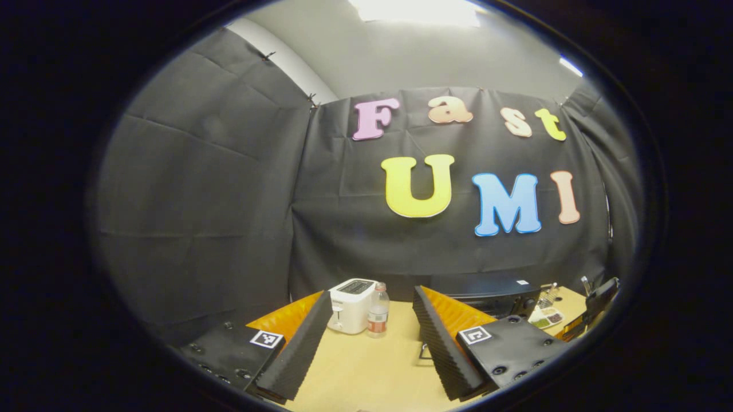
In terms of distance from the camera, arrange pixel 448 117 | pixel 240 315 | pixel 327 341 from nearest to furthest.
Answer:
pixel 327 341, pixel 240 315, pixel 448 117

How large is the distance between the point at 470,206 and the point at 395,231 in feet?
1.200

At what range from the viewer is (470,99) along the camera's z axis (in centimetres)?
86.2

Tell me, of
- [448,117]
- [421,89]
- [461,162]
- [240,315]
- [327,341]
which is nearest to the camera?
[327,341]

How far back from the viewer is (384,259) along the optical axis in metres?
0.806

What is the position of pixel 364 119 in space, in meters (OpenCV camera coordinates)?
(-0.011, -0.669, 1.067)

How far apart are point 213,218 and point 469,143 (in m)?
1.229

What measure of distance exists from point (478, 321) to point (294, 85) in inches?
61.29

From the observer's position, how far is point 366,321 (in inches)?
19.76

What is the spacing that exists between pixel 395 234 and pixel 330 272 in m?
0.406

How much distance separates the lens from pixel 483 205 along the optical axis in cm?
69.8

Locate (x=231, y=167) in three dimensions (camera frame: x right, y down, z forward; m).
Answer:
(-0.571, -0.198, 0.602)

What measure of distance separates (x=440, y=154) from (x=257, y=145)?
3.021ft

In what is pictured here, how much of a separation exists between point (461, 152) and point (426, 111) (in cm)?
39.8

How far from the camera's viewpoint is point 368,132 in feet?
3.356

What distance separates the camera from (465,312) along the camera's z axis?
0.088 m

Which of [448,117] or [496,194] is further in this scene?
[448,117]

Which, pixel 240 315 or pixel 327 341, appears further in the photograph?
pixel 240 315

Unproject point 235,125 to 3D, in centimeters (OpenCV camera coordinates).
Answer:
(-60.7, -44.3, 59.9)

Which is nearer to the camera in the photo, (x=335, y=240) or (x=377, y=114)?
(x=335, y=240)

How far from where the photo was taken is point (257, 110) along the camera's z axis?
28.07 inches

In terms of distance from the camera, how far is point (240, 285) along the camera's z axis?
1.861 feet

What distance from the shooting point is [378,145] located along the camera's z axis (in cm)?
96.9
